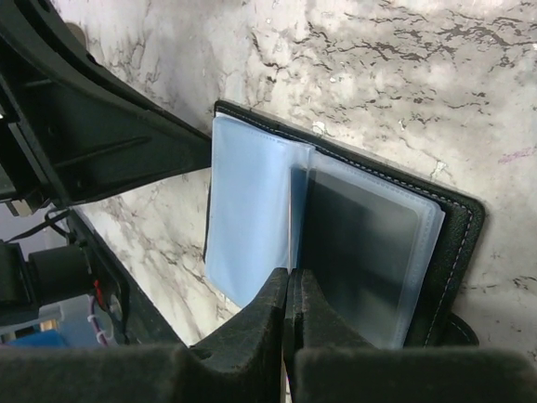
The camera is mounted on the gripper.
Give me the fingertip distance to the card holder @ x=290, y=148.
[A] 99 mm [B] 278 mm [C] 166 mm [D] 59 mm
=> D
